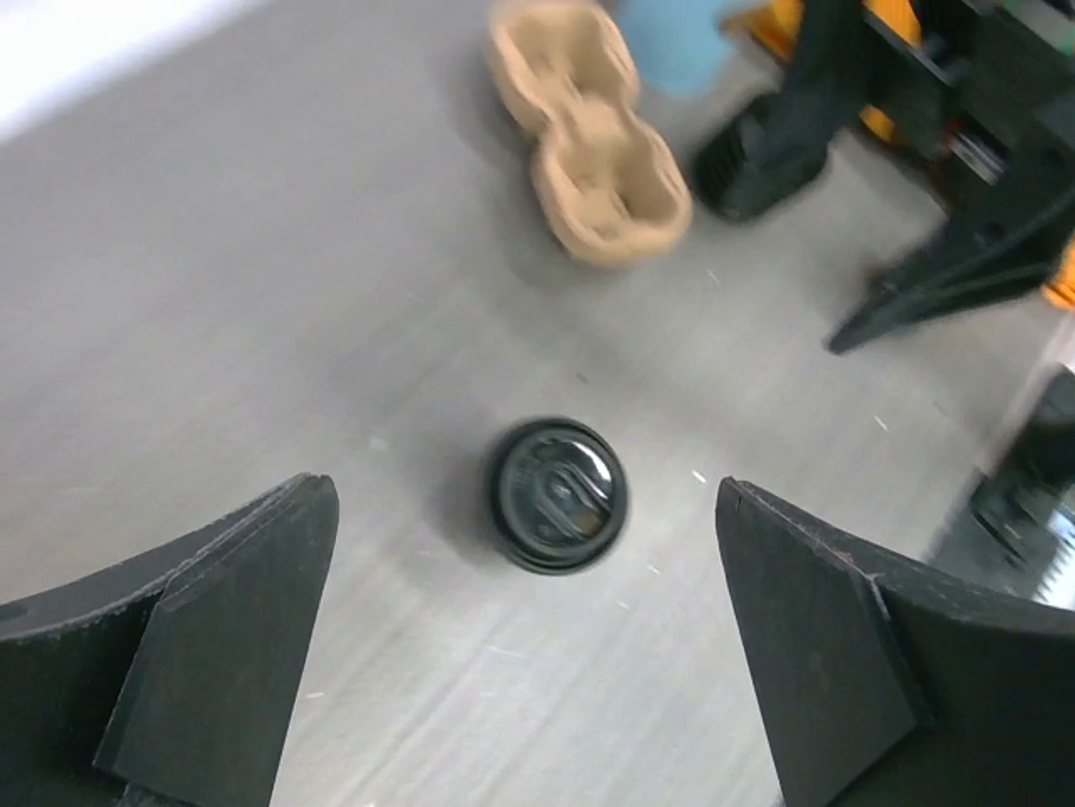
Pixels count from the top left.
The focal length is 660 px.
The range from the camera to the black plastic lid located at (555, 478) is 36.6 cm.
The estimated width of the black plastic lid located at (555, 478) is 8.0 cm.
